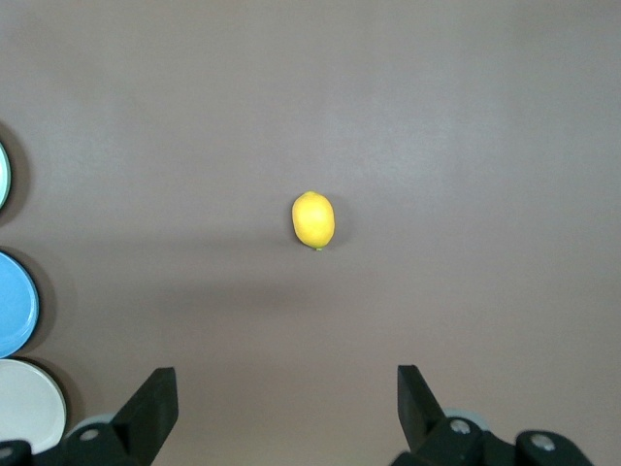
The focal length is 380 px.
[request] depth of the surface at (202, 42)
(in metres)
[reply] 0.581 metres.
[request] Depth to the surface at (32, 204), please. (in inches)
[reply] 24.5 inches.
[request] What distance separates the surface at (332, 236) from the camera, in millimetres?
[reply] 606 millimetres.
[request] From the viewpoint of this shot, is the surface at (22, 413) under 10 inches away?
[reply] No.
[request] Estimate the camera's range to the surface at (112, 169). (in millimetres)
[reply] 610 millimetres.
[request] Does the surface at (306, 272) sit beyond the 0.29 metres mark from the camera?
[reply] Yes.
